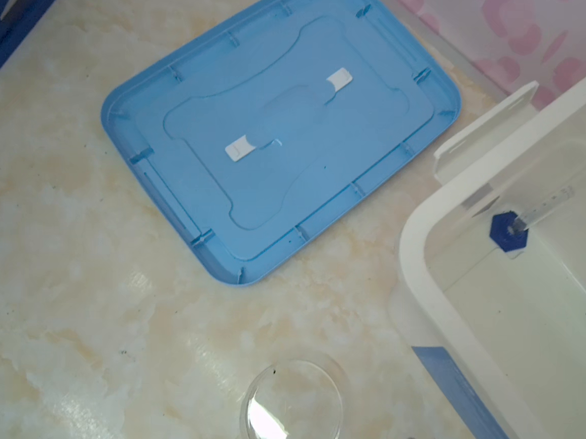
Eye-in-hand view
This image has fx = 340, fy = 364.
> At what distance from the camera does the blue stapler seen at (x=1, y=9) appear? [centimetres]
Depth: 35 centimetres.
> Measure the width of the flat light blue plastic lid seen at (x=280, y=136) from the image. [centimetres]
My estimate is 34 centimetres.
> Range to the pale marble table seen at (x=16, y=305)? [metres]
It's roughly 0.31 metres from the lens.
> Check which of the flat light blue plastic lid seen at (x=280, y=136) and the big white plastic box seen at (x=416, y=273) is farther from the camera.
The flat light blue plastic lid is deeper.
